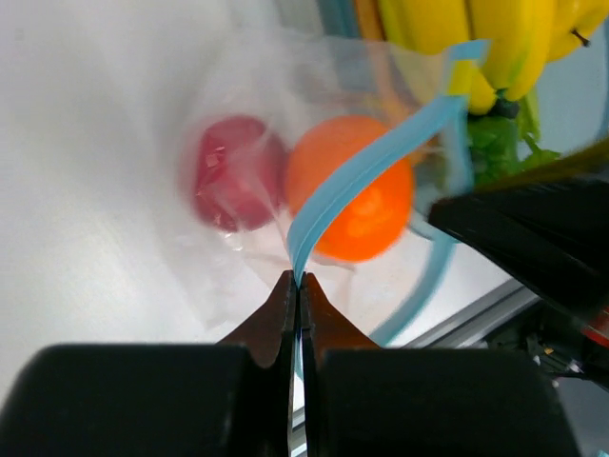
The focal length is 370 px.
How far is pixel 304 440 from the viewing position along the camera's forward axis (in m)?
0.070

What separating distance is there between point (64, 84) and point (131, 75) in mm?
46

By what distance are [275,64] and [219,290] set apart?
20.2 centimetres

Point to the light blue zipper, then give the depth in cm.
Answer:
[371,167], 12.4 cm

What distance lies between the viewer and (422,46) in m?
0.242

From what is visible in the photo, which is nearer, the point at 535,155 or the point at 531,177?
the point at 531,177

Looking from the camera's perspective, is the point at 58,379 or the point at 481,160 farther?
the point at 481,160

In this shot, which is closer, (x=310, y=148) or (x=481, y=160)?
(x=310, y=148)

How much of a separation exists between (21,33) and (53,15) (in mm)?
24

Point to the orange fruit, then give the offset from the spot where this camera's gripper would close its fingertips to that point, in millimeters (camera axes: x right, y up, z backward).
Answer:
(366, 214), offset (33, 28, -40)

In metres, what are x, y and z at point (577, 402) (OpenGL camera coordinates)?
(0.403, -0.253, -0.546)

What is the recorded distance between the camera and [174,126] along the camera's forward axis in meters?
0.294

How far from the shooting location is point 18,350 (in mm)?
288

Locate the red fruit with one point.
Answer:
(233, 171)

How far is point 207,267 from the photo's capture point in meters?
0.326

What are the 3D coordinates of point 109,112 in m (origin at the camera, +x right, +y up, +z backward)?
(-0.148, 0.090, -0.277)

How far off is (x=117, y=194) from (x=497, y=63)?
288mm

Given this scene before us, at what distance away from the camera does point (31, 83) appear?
257 mm

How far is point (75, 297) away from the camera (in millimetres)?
294

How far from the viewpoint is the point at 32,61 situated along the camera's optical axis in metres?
0.255
